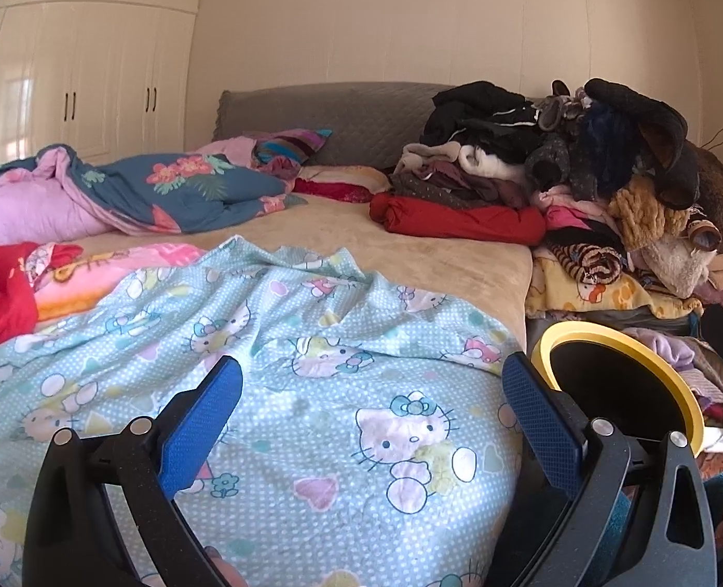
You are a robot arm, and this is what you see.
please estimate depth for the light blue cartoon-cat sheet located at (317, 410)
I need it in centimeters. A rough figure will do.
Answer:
about 28 cm
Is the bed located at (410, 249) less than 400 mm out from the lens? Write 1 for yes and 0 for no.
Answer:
0
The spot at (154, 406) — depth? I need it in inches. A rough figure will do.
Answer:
about 10 in
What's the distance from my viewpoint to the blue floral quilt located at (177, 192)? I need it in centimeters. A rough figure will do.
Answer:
about 77 cm
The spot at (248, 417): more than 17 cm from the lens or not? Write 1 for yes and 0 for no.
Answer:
1
